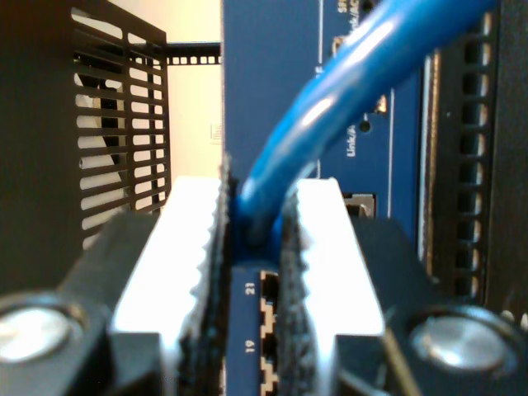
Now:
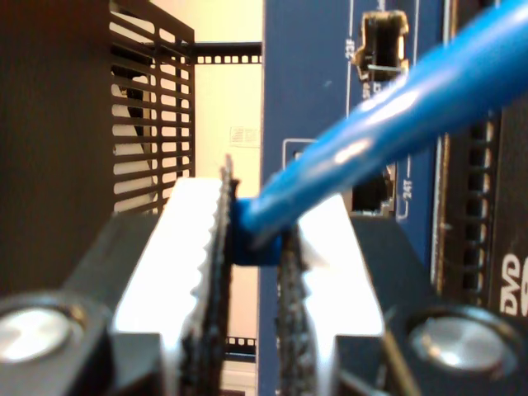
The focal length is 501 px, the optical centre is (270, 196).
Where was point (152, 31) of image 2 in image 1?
[119, 37]
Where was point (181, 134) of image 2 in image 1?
[155, 141]
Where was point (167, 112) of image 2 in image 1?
[139, 120]
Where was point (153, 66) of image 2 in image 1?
[121, 72]
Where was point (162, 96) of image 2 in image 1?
[133, 104]
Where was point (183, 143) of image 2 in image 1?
[157, 151]
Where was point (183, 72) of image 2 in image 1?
[155, 77]
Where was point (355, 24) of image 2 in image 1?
[325, 47]
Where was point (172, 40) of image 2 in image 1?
[143, 45]
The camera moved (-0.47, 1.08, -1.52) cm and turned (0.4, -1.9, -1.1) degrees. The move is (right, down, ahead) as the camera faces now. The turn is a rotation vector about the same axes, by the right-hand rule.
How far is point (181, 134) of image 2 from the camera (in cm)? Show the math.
In image 1: (155, 141)
Lens distortion: small
Corrected for the turn = (155, 141) rotated by (-0.4, 1.9, 1.1) degrees = (173, 143)
Disparity in y = 143 − 134 = 9 px, too small to triangulate
Depth by eye ≈ 49.6 cm
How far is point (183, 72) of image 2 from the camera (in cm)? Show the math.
In image 1: (155, 77)
Lens distortion: small
Corrected for the turn = (155, 77) rotated by (-0.4, 1.9, 1.1) degrees = (175, 79)
Disparity in x = 175 − 183 = -8 px, too small to triangulate
Depth by eye ≈ 49.1 cm
